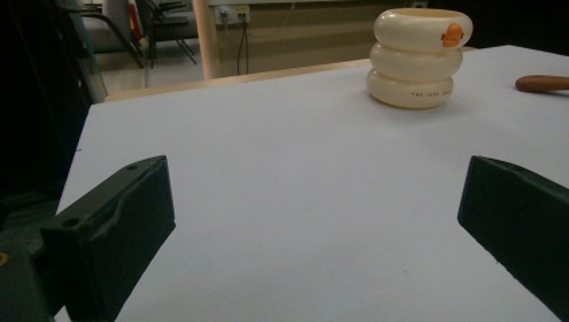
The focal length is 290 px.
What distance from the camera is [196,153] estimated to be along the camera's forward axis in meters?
0.269

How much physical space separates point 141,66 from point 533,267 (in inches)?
138.35

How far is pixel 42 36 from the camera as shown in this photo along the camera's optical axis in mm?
1013

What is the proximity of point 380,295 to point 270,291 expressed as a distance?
0.058 m

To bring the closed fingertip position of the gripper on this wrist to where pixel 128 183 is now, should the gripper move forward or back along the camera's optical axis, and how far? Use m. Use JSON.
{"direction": "back", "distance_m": 0.039}

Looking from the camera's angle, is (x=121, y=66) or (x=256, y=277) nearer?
(x=256, y=277)

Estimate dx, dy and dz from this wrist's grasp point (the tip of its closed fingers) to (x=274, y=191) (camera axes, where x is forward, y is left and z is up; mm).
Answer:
(112, 18, -21)

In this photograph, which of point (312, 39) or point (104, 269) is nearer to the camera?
point (104, 269)

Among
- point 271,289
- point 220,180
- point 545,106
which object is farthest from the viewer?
point 545,106

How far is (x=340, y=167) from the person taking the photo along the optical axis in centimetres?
25.0

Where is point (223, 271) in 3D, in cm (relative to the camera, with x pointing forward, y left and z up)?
(16.6, 3.5, -6.3)

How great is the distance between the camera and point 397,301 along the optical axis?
14.9 centimetres

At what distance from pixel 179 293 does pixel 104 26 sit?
10.965 feet

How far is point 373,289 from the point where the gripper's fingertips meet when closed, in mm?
88

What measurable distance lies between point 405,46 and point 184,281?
304 millimetres

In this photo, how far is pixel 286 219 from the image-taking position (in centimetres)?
19.9

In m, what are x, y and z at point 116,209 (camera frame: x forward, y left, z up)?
(0.066, 0.038, -0.011)

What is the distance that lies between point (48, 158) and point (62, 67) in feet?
1.207

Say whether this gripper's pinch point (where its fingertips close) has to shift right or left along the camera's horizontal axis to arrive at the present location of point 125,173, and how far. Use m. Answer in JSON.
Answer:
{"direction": "left", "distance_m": 0.053}

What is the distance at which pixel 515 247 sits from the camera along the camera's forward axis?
0.076 meters

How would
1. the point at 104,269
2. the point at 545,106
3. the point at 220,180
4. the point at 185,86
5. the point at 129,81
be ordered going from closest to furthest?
the point at 104,269 → the point at 220,180 → the point at 545,106 → the point at 185,86 → the point at 129,81

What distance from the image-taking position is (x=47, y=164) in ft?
3.846

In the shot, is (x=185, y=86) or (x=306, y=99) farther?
(x=185, y=86)

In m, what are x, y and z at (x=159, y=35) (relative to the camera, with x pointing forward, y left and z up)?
(3.068, 1.329, 1.330)

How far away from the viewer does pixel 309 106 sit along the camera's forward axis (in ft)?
1.176

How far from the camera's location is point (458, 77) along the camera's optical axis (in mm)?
450

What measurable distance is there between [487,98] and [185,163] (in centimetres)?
38.0
